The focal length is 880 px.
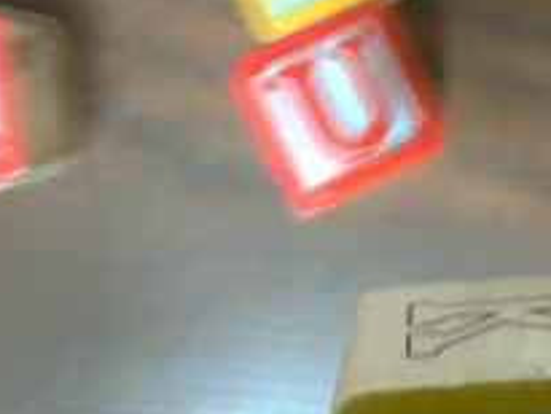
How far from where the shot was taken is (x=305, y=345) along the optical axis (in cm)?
19.6

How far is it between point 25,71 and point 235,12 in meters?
0.042

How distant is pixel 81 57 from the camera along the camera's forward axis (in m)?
0.193

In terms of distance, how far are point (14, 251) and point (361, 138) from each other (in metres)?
0.083

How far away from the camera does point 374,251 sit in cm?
19.1

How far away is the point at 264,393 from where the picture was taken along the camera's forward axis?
19.8 centimetres

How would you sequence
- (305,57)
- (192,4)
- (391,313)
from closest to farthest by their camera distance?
(391,313) → (305,57) → (192,4)

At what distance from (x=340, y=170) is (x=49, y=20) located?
0.072m

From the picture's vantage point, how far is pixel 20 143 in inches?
6.60

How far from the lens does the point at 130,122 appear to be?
0.635 ft

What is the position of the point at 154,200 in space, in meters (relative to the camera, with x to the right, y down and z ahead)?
(-0.024, -0.002, 0.195)

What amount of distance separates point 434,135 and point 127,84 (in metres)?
0.069

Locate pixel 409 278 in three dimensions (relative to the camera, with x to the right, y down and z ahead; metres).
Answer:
(0.029, 0.016, 0.191)

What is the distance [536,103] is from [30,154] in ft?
0.327

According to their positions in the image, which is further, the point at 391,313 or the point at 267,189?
the point at 267,189

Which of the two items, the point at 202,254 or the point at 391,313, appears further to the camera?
the point at 202,254

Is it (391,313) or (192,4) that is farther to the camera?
(192,4)

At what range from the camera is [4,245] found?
0.657ft

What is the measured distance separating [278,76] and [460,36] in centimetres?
4.8

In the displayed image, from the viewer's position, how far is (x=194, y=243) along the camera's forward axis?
0.642 ft

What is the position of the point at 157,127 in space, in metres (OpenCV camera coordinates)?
(-0.023, -0.017, 0.193)

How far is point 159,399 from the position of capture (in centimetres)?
20.1

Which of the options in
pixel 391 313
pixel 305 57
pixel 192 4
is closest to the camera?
pixel 391 313
